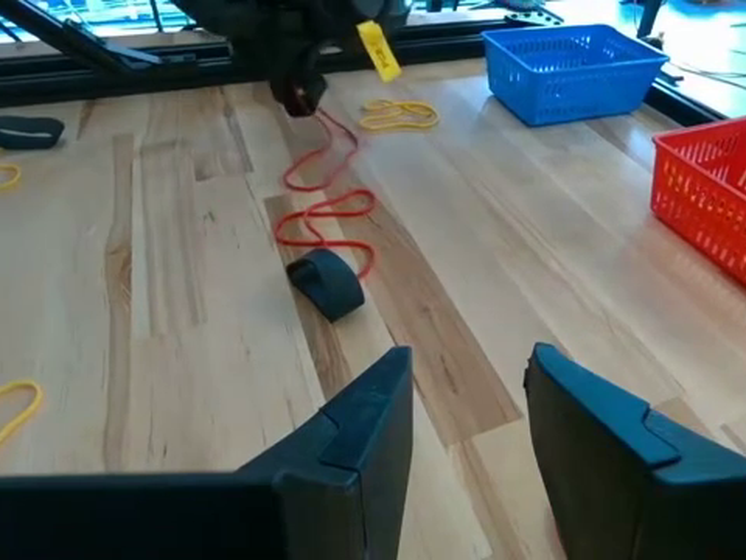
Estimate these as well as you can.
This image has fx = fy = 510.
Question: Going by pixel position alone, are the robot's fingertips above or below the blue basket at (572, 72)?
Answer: In the camera image, the robot's fingertips are below the blue basket at (572, 72).

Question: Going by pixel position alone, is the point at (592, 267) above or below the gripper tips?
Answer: The point at (592, 267) appears above the gripper tips in the photo.

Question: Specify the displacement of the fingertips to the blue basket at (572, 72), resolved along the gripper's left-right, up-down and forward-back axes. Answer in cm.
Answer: Move the gripper 11.4 cm to the right, 7.3 cm up and 38.3 cm forward.

